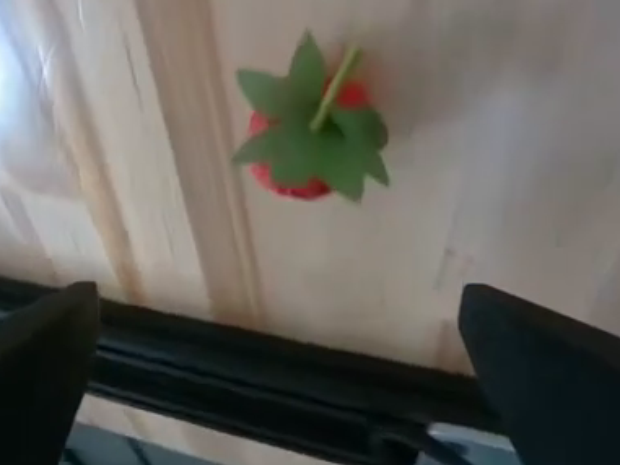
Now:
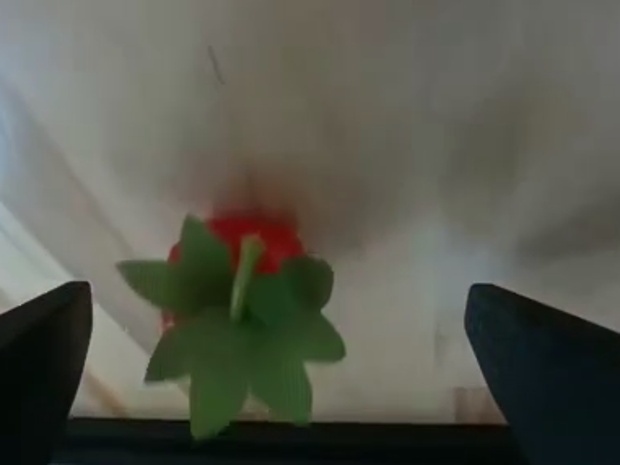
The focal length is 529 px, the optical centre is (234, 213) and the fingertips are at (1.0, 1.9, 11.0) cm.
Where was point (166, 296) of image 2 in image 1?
[266, 103]
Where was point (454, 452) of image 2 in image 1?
[427, 388]
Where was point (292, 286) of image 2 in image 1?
[360, 124]
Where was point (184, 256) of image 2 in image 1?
[293, 70]
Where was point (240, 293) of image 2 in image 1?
[329, 99]
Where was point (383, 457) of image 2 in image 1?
[359, 382]
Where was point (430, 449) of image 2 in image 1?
[404, 383]
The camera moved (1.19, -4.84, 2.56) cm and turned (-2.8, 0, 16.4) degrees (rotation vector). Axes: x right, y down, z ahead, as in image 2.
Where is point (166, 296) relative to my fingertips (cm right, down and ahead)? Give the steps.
In image 1: (266, 103)
Lens distortion: small
Corrected for the turn = (266, 103) rotated by (2.8, 0, -16.4) degrees = (230, 71)
Shift in y = 71 − 296 = -225 px
Pixels from centre = 71 − 213 = -142 px
Depth = (focal length × move down − pixels from centre × move ahead) / shift = (529 × (-4.84) − (-142) × 2.56) / (-225) = (-2560.36 − (-363.52)) / (-225) = -2196.84 / (-225) = 9.8 cm
Right of the camera = (x − centre x) × depth / focal length = (166 − 234) × 9.8 / 529 = -1.3 cm
Down from the camera = (y − centre y) × depth / focal length = (296 − 213) × 9.8 / 529 = 1.5 cm
Offset = (right, down, depth) − fingertips = (-1.3, 1.5, 9.8) − (1.0, 1.9, 11.0) = (-2.3, -0.4, -1.2) cm
Would closing now pinch that exact spot? maybe
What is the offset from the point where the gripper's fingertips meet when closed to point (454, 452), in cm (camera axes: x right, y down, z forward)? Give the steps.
In image 1: (427, 388)
Lens distortion: small
Corrected for the turn = (427, 388) rotated by (2.8, 0, -16.4) degrees = (462, 300)
Shift in y = 300 − 452 = -152 px
Pixels from centre = 300 − 213 = 87 px
Depth = (focal length × move down − pixels from centre × move ahead) / shift = (529 × (-4.84) − 87 × 2.56) / (-152) = (-2560.36 − 222.72) / (-152) = -2783.08 / (-152) = 18.3 cm
Right of the camera ≈ 7.7 cm
Down from the camera ≈ 8.4 cm
Offset = (right, down, depth) − fingertips = (7.7, 8.4, 18.3) − (1.0, 1.9, 11.0) = (6.7, 6.5, 7.3) cm
Would closing now pinch that exact spot? no
